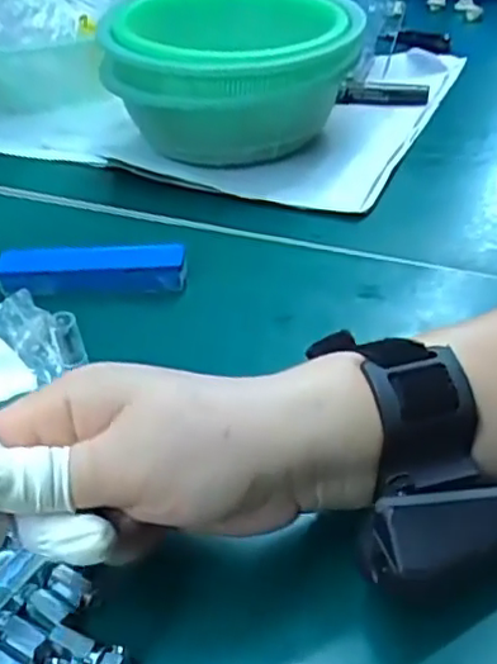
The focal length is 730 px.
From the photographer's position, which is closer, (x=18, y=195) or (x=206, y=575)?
(x=206, y=575)

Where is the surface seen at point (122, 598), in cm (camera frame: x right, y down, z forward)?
(-5.0, 10.5, 27.4)

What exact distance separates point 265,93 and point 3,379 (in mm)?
269

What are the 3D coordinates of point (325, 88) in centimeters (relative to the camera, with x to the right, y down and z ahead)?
(5.3, -16.5, 53.9)

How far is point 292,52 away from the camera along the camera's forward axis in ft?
1.634

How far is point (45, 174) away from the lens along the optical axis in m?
0.584

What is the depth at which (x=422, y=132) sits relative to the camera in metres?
0.592

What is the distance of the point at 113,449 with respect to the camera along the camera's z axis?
224 mm

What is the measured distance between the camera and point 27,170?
1.951ft

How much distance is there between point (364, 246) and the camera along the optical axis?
1.524 feet

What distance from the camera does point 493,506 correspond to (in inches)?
9.86

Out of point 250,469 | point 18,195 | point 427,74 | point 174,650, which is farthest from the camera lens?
point 427,74

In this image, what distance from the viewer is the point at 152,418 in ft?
0.745

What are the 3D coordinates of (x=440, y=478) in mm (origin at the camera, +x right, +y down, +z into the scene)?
(68, 52, 253)

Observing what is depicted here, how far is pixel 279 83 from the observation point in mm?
502

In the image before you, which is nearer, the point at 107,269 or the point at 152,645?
the point at 152,645

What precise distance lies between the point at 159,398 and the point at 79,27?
0.514 meters

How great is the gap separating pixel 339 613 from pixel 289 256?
25.2 cm

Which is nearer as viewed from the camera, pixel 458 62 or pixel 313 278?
pixel 313 278

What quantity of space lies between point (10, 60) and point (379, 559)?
0.542 metres

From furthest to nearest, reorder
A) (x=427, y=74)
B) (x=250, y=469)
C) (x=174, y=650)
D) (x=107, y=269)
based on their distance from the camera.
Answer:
(x=427, y=74)
(x=107, y=269)
(x=174, y=650)
(x=250, y=469)

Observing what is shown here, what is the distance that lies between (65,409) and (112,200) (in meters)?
0.324

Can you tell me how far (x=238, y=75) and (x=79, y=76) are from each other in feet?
0.683
